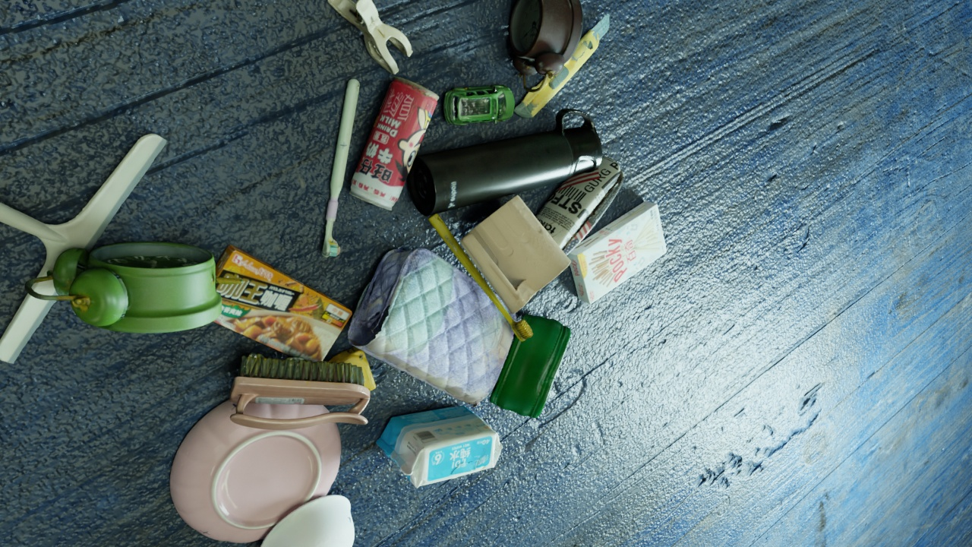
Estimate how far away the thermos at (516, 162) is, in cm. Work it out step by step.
Opposite edges: (409, 194), (598, 133)
Actual size across the view ≈ 23.3 cm
Size in pixels = sqrt((598 - 409)^2 + (194 - 133)^2) = 199 px
Focal length ≈ 700 px
Depth = focal length * actual size / size in pixels = 700 * 23.3 / 199 = 82.0 cm
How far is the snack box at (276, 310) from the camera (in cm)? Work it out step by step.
Opposite edges: (216, 268), (340, 334)
Actual size across the view ≈ 14.9 cm
Size in pixels = sqrt((340 - 216)^2 + (334 - 268)^2) = 140 px
Depth = focal length * actual size / size in pixels = 700 * 14.9 / 140 = 74.5 cm
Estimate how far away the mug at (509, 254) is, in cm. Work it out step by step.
Opposite edges: (486, 217), (543, 288)
Actual size across the view ≈ 10.6 cm
Size in pixels = sqrt((543 - 486)^2 + (288 - 217)^2) = 91 px
Depth = focal length * actual size / size in pixels = 700 * 10.6 / 91 = 81.5 cm
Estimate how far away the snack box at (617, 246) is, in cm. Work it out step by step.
Opposite edges: (574, 281), (661, 221)
Actual size across the view ≈ 15.1 cm
Size in pixels = sqrt((661 - 574)^2 + (281 - 221)^2) = 106 px
Depth = focal length * actual size / size in pixels = 700 * 15.1 / 106 = 99.7 cm
